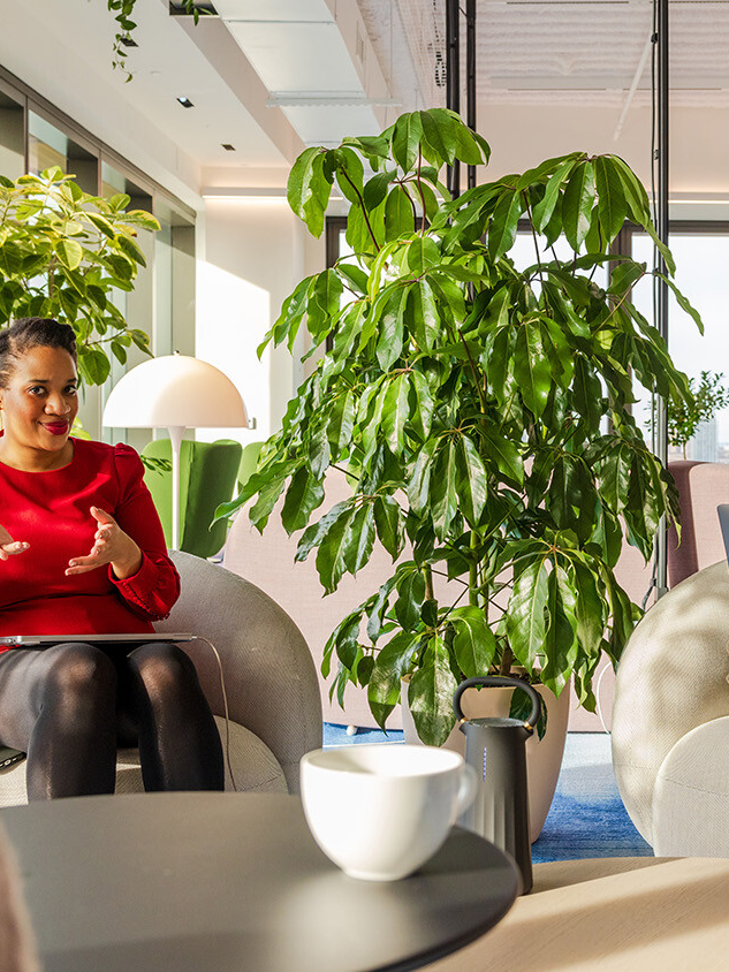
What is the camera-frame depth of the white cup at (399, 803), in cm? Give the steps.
Opposite edges: (300, 788), (476, 788)
Real size across the line of sight ≈ 12.8 cm
Size in pixels = 476 - 300 = 176 px
Focal length ≈ 1210 px
Distance = focal length × real size / size in pixels = 1210 × 12.8 / 176 = 88.0 cm
